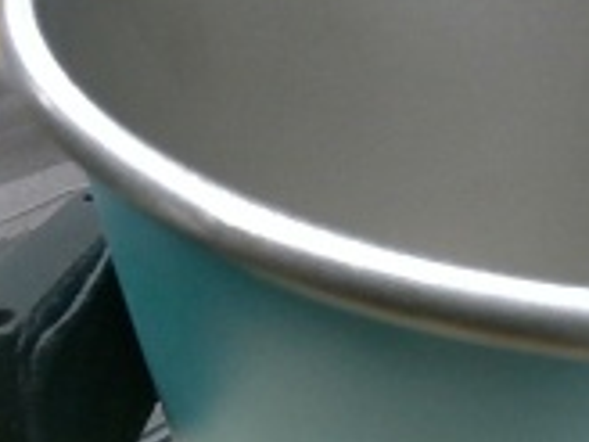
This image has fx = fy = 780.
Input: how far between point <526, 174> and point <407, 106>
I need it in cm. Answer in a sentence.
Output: In the real scene, point <526, 174> and point <407, 106> are separated by 2 cm, point to point.
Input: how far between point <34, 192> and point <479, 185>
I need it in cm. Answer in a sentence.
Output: In the real scene, point <34, 192> and point <479, 185> are separated by 168 cm, point to point.
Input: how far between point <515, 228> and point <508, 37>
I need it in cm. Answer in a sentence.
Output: In the real scene, point <515, 228> and point <508, 37> are separated by 3 cm, point to point.
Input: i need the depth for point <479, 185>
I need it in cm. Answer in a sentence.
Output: The range from the camera to point <479, 185> is 12 cm.
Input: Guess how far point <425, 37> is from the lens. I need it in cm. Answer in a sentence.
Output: The camera sees point <425, 37> at a depth of 11 cm.
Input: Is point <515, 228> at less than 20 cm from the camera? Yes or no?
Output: yes
